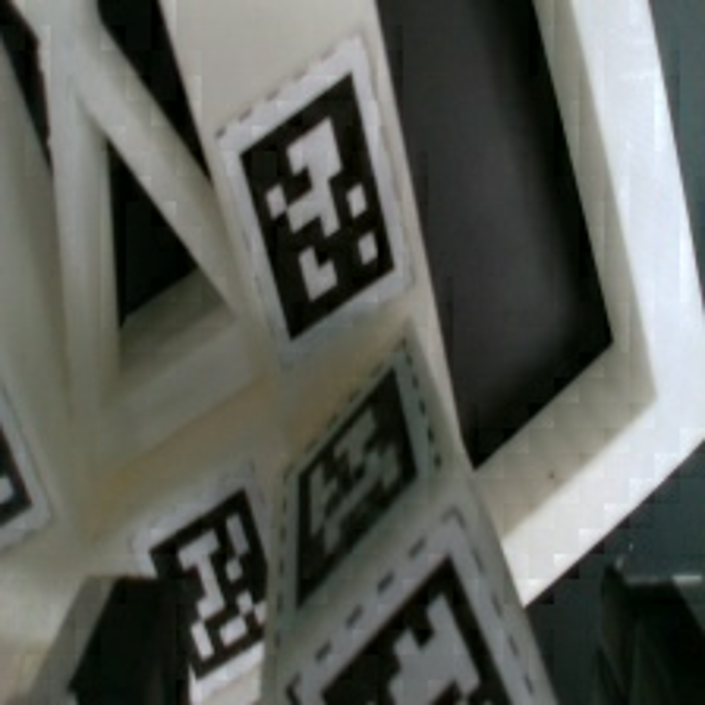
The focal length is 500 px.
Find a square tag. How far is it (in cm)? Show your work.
Pixel: (310, 171)
Edge pixels: (239, 217), (388, 178)
Apparent span = sqrt((388 - 239)**2 + (217 - 178)**2) = 154 px
Physical span ~ 2.4 cm
Distance = focal length * physical span / apparent span = 500 * 2.4 / 154 = 7.8 cm
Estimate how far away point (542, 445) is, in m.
0.196
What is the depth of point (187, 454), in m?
0.091
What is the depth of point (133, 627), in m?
0.069
